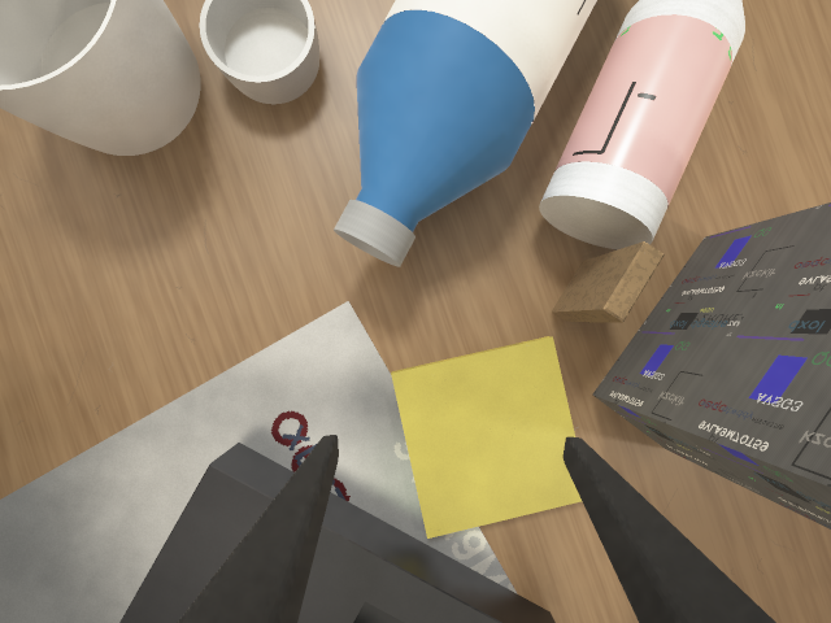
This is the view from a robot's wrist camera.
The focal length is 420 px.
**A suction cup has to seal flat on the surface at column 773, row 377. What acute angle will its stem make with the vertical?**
90 degrees

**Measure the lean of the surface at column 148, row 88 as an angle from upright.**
3 degrees

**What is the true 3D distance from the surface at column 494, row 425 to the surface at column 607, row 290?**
8.0 centimetres

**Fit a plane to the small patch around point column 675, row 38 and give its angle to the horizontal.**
19 degrees

